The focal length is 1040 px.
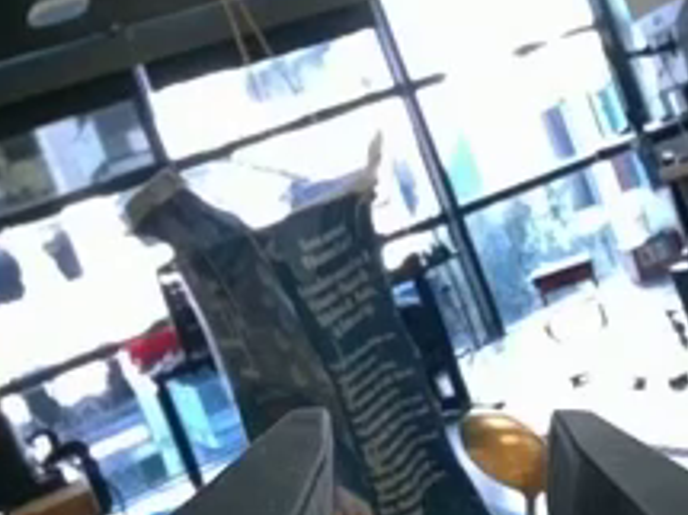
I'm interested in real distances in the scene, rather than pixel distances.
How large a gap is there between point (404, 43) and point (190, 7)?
0.979 m

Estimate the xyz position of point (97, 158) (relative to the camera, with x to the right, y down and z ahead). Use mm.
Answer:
(-1050, -420, 4501)

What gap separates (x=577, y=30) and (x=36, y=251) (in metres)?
2.702

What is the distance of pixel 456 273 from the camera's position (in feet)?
15.514

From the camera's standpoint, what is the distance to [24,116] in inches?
175.19

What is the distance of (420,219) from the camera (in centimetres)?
476.9

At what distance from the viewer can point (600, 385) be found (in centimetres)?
412.9

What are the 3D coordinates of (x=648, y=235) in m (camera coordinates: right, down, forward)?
(1.429, -0.102, 4.871)

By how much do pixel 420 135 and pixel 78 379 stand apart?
1921 mm

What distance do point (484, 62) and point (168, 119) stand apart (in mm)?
1488

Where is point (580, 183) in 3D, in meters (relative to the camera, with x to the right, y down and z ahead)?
(1.108, -0.340, 4.865)

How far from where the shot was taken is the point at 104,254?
13.918 feet

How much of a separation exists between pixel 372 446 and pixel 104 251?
3929mm

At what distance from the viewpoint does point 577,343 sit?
447.7 centimetres

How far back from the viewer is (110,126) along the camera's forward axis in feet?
14.874

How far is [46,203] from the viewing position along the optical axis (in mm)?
4414

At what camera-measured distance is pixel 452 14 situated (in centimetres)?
489.3
